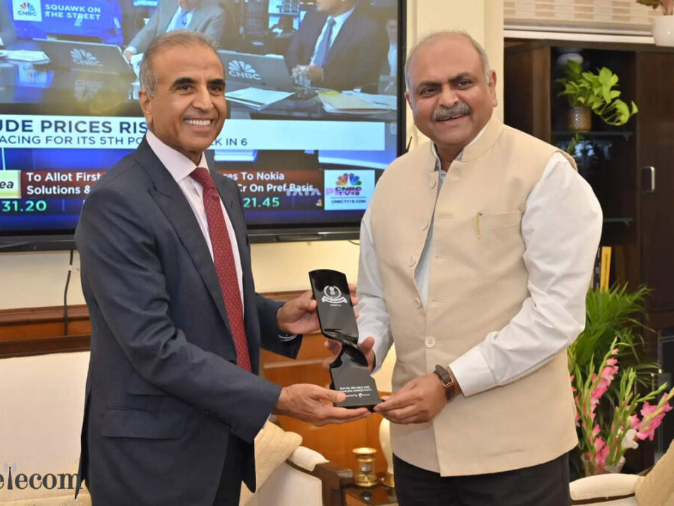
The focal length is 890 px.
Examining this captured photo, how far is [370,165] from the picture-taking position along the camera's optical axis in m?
3.49

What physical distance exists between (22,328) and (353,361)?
62.4 inches

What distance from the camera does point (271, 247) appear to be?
3482mm

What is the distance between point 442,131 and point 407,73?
200mm

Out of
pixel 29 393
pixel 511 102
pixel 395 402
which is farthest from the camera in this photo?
pixel 511 102

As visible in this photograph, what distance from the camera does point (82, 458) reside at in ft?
5.90

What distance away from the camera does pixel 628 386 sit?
10.3ft

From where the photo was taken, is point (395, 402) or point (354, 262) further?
point (354, 262)

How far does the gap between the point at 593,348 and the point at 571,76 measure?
4.94 ft

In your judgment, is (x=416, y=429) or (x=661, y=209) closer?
(x=416, y=429)

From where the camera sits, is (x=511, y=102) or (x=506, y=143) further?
(x=511, y=102)

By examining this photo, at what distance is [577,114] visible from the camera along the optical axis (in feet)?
14.0

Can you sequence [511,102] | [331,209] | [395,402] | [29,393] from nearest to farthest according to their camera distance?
[395,402] → [29,393] → [331,209] → [511,102]

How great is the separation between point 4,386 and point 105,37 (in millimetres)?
1205

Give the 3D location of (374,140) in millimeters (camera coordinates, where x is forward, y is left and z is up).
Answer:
(3490, -146, 438)

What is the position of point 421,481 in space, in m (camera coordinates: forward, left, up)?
(1.98, -0.19, -0.51)

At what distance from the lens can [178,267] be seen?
5.68 feet

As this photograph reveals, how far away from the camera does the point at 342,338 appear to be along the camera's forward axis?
77.2 inches

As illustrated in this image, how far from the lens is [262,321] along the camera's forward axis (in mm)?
2123

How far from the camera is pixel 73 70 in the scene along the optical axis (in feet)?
9.79

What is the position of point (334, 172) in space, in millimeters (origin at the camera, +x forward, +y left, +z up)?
(3434, 10, 308)

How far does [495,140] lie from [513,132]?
0.16 feet

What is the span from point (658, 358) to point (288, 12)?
8.32 feet
